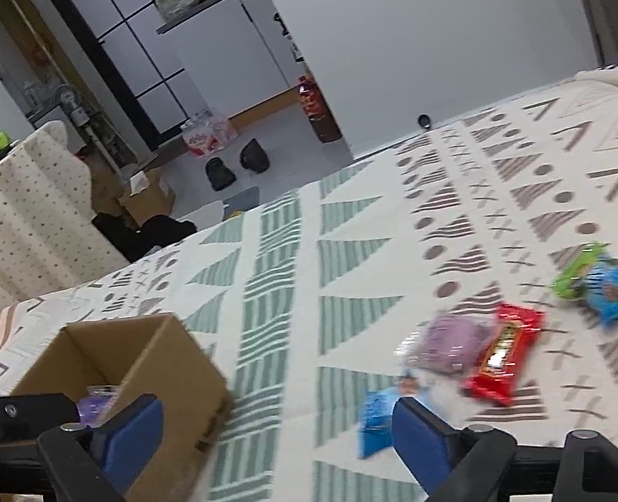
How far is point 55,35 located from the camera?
2870mm

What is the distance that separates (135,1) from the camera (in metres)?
2.795

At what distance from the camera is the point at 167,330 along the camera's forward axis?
1.059ft

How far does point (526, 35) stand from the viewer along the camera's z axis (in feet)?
4.293

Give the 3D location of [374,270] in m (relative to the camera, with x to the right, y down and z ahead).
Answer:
(0.057, 0.016, 0.424)

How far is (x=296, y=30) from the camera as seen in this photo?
1.358m

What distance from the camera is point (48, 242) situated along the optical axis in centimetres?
97.4

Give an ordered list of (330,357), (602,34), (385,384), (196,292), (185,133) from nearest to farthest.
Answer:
(385,384), (330,357), (196,292), (602,34), (185,133)

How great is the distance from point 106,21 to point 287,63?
1.403 m

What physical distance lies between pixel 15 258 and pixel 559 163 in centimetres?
99.2

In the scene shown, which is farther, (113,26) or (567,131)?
(113,26)

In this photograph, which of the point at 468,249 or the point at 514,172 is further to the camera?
the point at 514,172

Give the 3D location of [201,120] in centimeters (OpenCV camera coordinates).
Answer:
(-59.0, -73.7, 259.9)

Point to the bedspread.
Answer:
[393, 223]

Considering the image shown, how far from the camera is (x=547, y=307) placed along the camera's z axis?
0.300 meters

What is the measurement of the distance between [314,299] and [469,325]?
0.164 meters

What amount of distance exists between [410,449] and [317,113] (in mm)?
1882

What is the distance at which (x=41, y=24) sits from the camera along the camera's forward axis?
2788 mm
